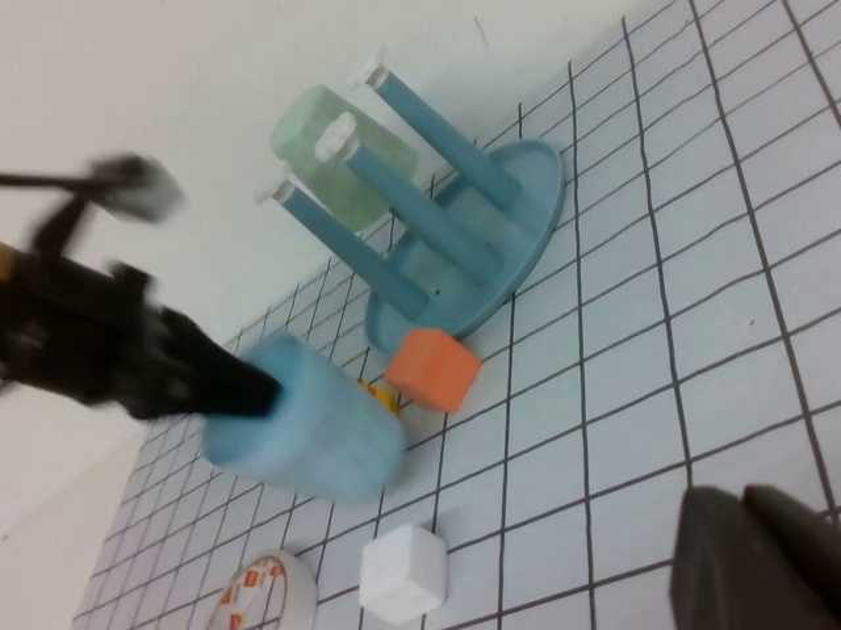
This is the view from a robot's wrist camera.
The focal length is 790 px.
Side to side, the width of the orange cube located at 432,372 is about 4.4 centimetres.
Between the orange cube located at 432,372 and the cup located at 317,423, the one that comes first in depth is the cup.
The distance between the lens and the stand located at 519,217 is 48.3 centimetres.
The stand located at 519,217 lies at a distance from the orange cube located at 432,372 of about 12.5 centimetres.
